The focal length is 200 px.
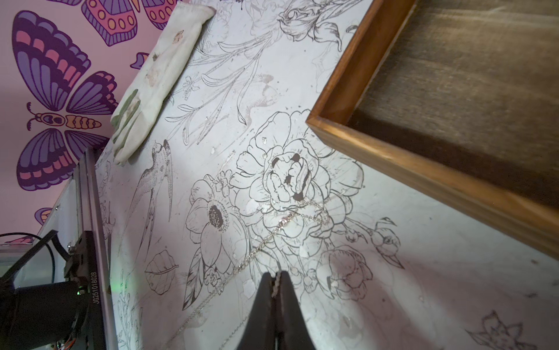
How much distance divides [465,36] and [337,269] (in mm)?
146

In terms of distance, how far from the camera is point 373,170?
124 mm

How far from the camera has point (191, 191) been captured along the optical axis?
8.41 inches

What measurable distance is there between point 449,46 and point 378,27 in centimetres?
4.3

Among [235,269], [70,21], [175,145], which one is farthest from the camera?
[70,21]

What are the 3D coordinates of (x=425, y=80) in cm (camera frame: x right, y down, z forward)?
(9.0, -5.0, 11.7)

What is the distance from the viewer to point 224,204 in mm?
183

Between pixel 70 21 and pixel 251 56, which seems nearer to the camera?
pixel 251 56

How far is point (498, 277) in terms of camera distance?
87 mm

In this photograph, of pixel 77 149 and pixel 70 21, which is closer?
pixel 70 21

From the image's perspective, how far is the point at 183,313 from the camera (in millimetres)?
178

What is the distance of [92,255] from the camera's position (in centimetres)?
28.9

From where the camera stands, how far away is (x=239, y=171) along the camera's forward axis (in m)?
0.184

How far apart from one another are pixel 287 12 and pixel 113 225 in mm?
349

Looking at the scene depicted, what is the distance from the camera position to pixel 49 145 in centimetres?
39.8

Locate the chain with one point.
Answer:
(283, 222)

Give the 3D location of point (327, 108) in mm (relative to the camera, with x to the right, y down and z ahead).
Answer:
(31, -34, 113)

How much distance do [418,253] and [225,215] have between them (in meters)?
0.143
